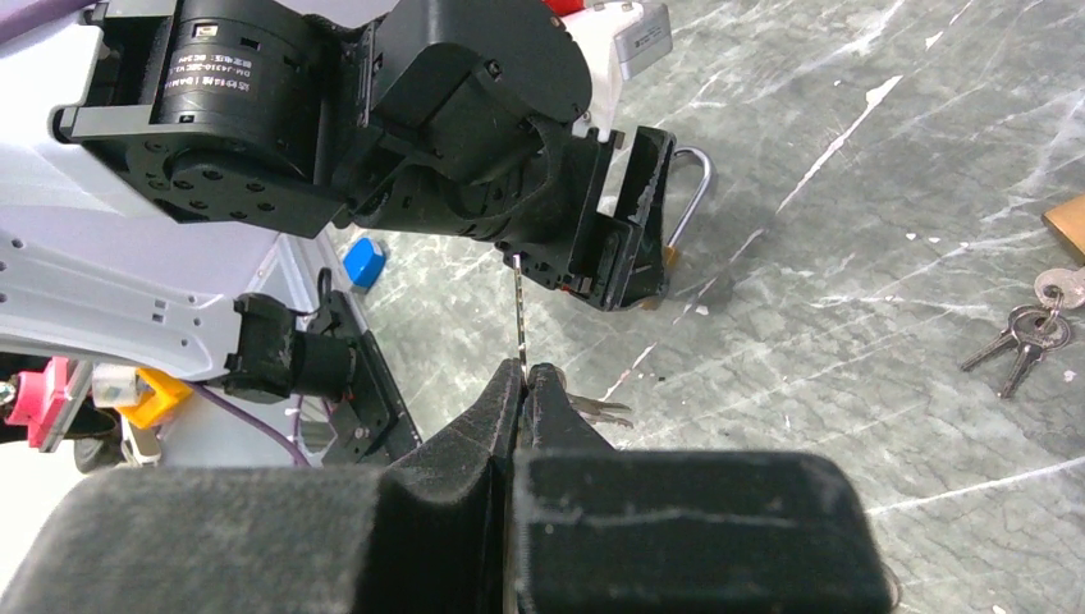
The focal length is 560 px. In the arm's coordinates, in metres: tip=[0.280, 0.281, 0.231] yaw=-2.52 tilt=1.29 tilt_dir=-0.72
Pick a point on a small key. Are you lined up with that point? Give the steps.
Small key: pixel (1060, 280)
Going straight down, the gripper lands at: (782, 441)
Error right in the picture ~ 0.134 m
Error up in the picture ~ 0.063 m
Picture right, in the arm's axes = (cos(yaw), sin(yaw)) = (cos(-2.52), sin(-2.52)) = (-0.813, -0.582)
Picture up, in the arm's axes = (-sin(yaw), cos(yaw)) = (0.582, -0.813)
Move = error right * picture right + error up * picture up = 0.134 * (-0.813, -0.582) + 0.063 * (0.582, -0.813) = (-0.072, -0.129) m
Goal = tip + move = (0.280, 0.281) + (-0.072, -0.129) = (0.208, 0.152) m
Length of the move = sqrt((-0.072)**2 + (-0.129)**2) = 0.148 m
Lined up (within 0.02 m)? 0.148 >= 0.02, so no
